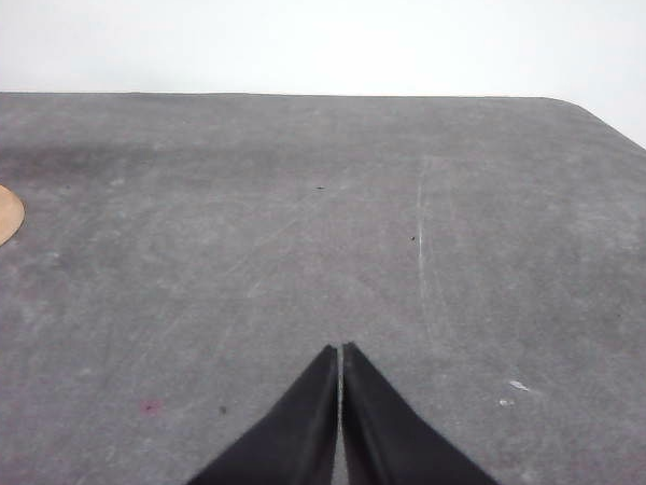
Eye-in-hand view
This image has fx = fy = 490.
[request] Quick one: the spot at pixel column 15, row 482 or the spot at pixel column 4, row 210, which is farther out from the camera?
[reply] the spot at pixel column 4, row 210
[request] Could you estimate how far the spot at pixel column 559, row 417 is from the camera?
[reply] 24.5 cm
[request] is the spot at pixel column 437, row 202 behind the spot at pixel column 475, row 144 depth-wise
[reply] no
[request] Estimate how far from the lens the spot at pixel column 483, row 197 is.
[reply] 44.1 cm
